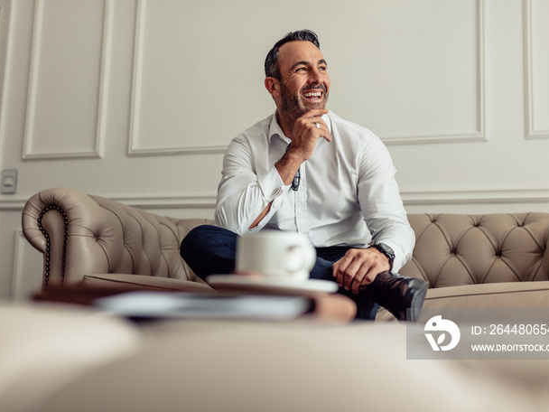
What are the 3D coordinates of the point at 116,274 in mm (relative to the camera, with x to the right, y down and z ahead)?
(-453, 196, 1599)

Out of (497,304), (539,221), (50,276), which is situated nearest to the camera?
(497,304)

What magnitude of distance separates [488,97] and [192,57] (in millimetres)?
1397

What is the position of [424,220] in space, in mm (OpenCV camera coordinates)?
(550, 55, 2056)

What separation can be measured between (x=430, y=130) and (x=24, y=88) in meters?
2.14

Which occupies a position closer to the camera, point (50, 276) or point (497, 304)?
point (497, 304)

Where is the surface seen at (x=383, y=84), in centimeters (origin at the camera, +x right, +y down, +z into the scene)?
(48, -54, 250)

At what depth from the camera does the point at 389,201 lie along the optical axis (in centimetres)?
163

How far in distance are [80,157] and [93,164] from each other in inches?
3.3

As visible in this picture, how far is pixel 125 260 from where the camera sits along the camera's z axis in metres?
1.82

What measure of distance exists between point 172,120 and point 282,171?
4.31 ft

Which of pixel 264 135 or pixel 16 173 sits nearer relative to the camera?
pixel 264 135

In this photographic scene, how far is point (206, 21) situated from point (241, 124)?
576 millimetres

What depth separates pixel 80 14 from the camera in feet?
9.78

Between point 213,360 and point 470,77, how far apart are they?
7.75 feet

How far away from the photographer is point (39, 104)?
297 centimetres

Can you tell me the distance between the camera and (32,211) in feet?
5.40

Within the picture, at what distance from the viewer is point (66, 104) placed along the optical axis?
2.93 meters

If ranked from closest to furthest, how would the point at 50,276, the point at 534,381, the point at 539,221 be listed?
1. the point at 534,381
2. the point at 50,276
3. the point at 539,221

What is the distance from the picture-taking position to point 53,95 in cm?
295

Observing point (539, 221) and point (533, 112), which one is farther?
point (533, 112)

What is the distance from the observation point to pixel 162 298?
1.46 feet

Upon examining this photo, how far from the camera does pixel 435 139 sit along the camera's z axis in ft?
7.84
